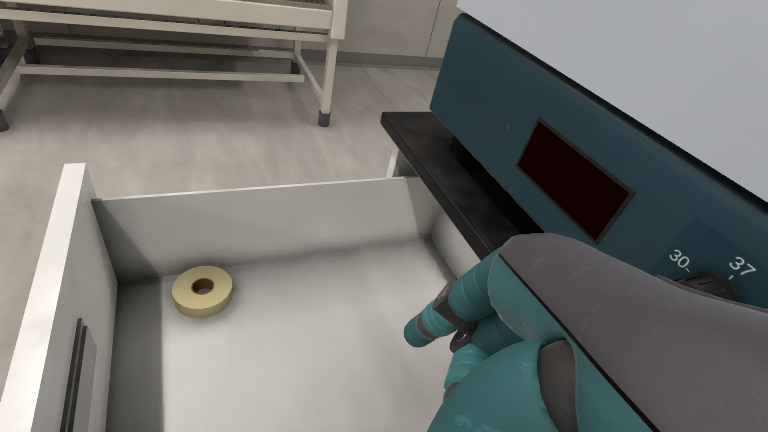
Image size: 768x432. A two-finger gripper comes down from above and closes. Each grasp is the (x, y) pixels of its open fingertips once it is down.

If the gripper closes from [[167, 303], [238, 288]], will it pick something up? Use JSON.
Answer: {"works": true}

